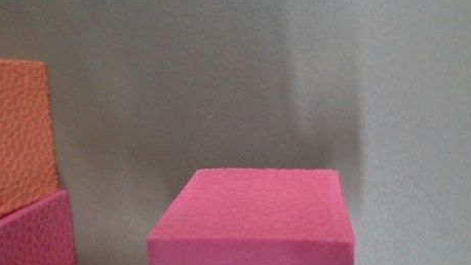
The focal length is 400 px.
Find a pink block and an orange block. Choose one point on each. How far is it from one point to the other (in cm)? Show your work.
Pink block: pixel (250, 250), depth ≈ 10.8 cm
Orange block: pixel (6, 160), depth ≈ 15.2 cm
Difference across the image ≈ 10.1 cm
Depth difference = 15.2 - 10.8 = 4.4 cm
Total distance = sqrt(difference across the image^2 + depth difference^2) = sqrt(10.1^2 + 4.4^2) = 11.0 cm
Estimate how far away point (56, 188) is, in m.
0.185
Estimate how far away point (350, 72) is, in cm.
18.3
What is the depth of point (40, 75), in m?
0.177
